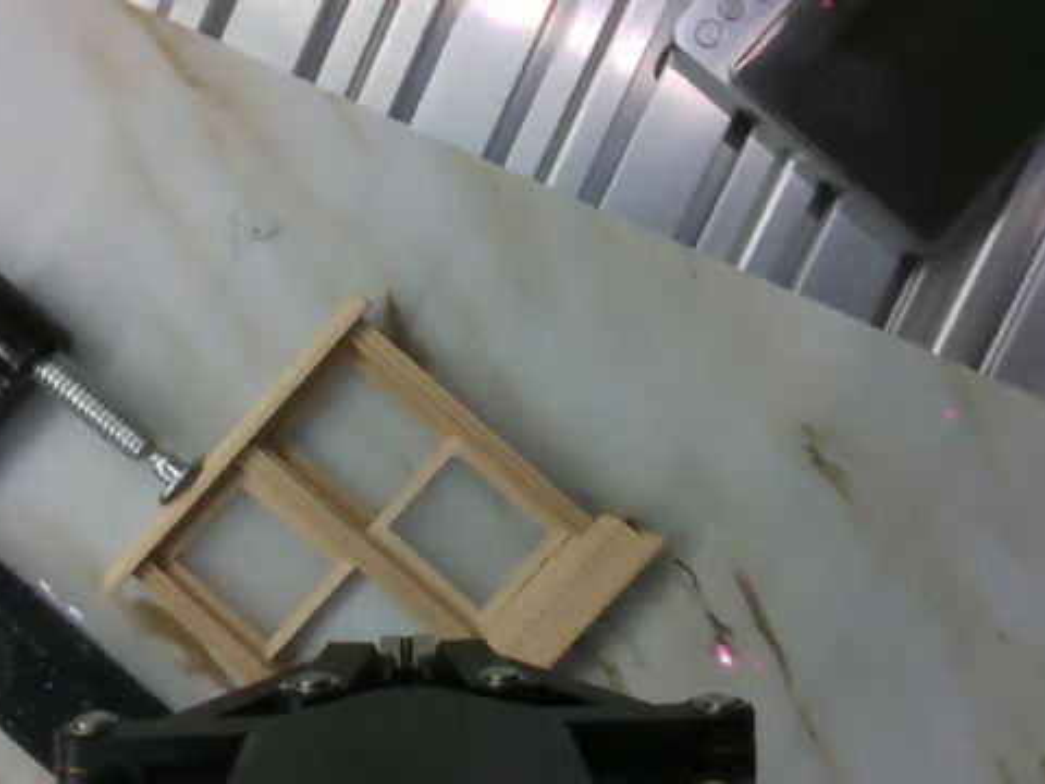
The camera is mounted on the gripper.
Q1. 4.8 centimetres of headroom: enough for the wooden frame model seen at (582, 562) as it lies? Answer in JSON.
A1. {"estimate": true}

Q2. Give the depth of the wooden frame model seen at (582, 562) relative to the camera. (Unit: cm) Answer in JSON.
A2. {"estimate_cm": 36.6}

